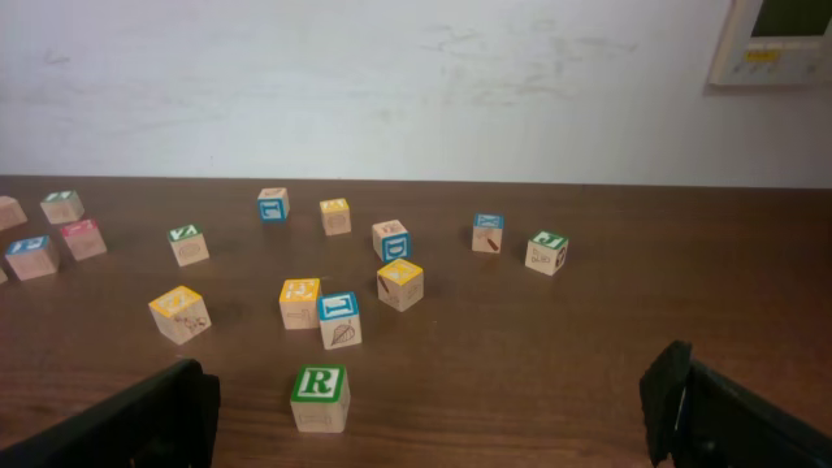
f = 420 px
**Question:** If I poke the right side of the small cube seen at 399,278, as seen in the image, does it move closer to the green-bordered cube seen at 186,238?
**Answer:** Yes

**Question:** Suppose the image were accidentally flipped horizontally. Would the small cube seen at 399,278 then show up to the left or right of the green-bordered cube seen at 186,238?
**Answer:** Left

